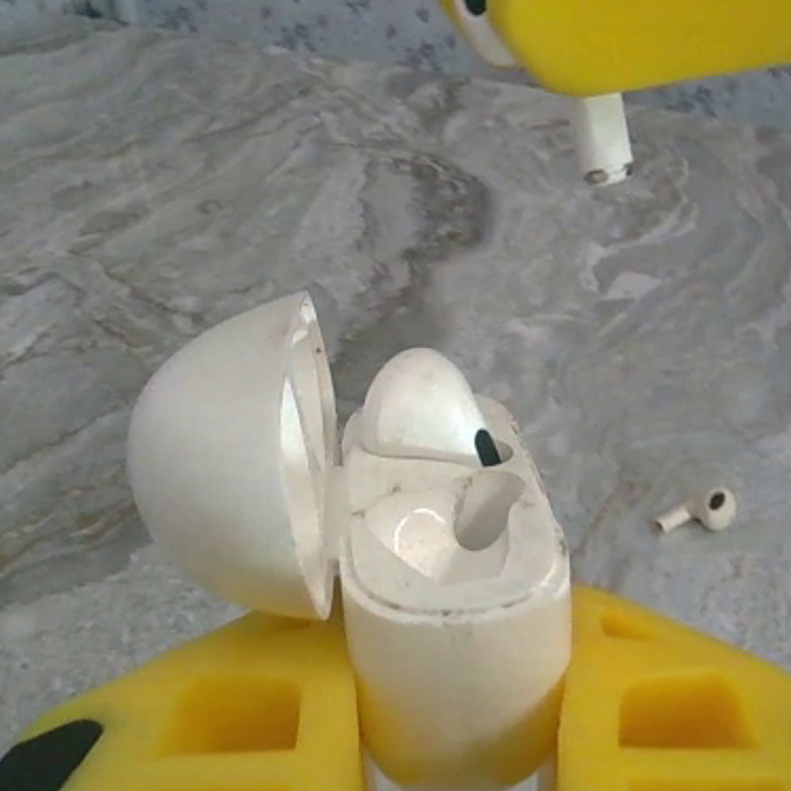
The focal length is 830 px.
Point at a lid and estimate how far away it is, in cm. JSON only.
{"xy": [230, 454], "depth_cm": 6.6}
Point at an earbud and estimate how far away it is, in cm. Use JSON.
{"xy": [714, 509], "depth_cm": 30.8}
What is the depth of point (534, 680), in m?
0.07
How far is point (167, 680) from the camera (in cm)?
6.9
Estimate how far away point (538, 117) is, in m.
0.58
